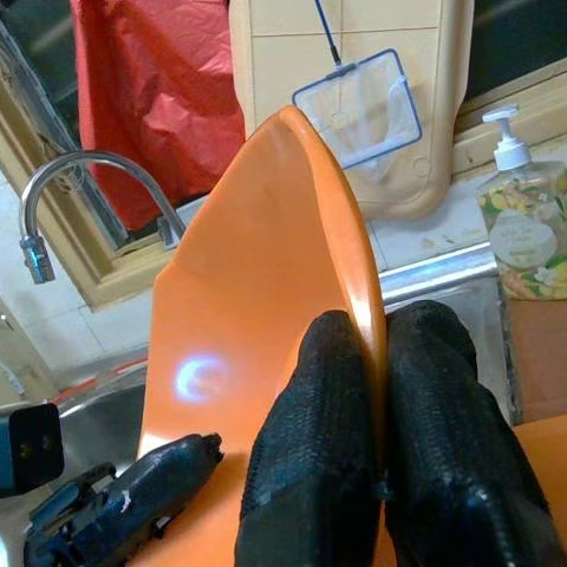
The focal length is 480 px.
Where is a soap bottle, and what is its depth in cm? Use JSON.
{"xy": [527, 203], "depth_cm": 42.3}
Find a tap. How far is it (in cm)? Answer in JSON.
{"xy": [31, 242], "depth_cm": 58.0}
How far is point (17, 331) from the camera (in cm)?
90.6
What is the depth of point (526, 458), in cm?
6.3
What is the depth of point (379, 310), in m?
0.088
